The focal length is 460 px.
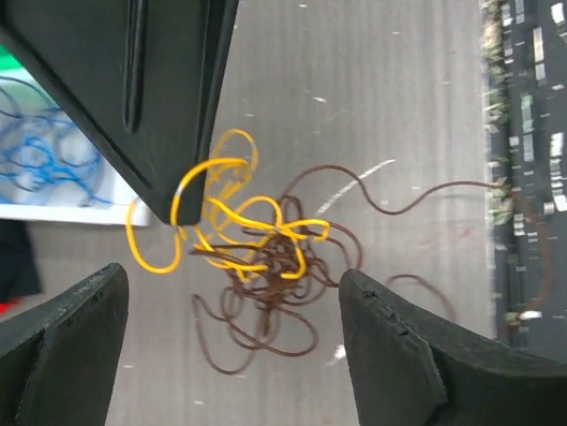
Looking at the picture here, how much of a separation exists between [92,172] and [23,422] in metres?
0.371

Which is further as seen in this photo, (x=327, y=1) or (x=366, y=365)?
(x=327, y=1)

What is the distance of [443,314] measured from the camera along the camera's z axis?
327mm

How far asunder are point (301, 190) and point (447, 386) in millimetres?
290

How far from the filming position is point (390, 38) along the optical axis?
35.2cm

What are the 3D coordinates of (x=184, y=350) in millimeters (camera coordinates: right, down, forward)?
(-83, 115, 379)

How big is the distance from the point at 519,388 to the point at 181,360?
357 mm

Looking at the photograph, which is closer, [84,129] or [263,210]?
[84,129]

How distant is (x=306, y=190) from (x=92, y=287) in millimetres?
256

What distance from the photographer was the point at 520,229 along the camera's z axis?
0.318 m

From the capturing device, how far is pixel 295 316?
0.356 metres

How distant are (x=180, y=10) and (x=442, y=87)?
0.851ft

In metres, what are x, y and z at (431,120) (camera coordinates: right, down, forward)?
(0.104, -0.065, 0.339)

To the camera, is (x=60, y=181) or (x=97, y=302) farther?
(x=60, y=181)

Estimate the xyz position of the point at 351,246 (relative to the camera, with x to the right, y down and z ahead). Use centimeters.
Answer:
(4.9, 2.5, 34.8)

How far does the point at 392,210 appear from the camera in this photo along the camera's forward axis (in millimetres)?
342

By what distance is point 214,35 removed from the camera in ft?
0.413

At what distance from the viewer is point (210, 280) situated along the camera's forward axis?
0.377 m

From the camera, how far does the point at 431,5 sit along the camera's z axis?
13.60 inches

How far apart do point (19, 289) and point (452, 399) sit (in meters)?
0.442

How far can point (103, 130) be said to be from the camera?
0.408ft

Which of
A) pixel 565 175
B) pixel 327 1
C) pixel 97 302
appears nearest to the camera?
pixel 97 302

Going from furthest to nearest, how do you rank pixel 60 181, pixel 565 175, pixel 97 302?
pixel 60 181, pixel 565 175, pixel 97 302
